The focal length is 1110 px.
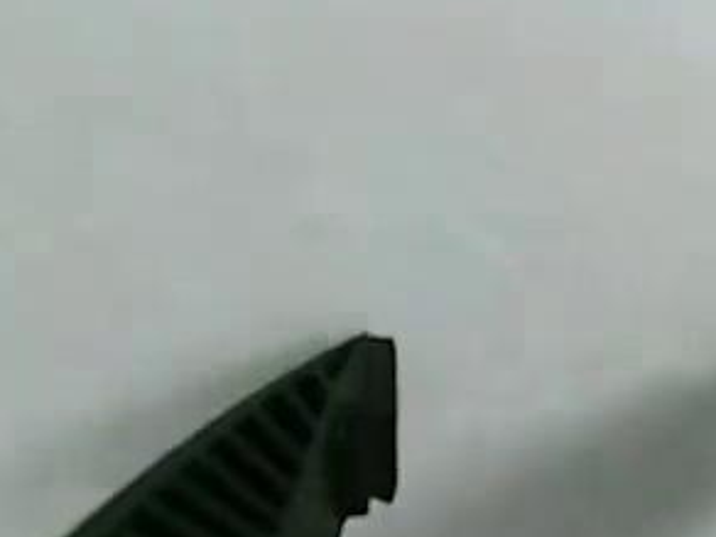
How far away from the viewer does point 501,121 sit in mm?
131

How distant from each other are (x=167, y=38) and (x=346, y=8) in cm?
2.1

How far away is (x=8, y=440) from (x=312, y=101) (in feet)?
0.182

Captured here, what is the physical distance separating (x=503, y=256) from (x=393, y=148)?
19mm

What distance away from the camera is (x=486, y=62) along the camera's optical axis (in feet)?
0.424

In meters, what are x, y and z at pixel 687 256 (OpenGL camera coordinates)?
(0.041, 0.001, -0.136)

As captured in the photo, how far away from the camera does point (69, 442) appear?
0.140 meters

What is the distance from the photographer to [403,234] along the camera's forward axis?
0.134 m

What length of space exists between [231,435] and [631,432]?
5.6cm

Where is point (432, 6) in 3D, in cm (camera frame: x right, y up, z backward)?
(0.9, 3.0, -12.7)

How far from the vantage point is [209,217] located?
0.133 metres

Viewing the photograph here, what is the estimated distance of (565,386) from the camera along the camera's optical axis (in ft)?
0.459

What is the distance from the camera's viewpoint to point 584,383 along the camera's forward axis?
0.140 m

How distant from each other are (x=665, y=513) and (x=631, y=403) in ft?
0.053

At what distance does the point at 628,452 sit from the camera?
0.467 feet

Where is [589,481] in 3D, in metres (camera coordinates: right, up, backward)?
(0.030, -0.027, -0.143)

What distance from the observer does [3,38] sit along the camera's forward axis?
0.126m
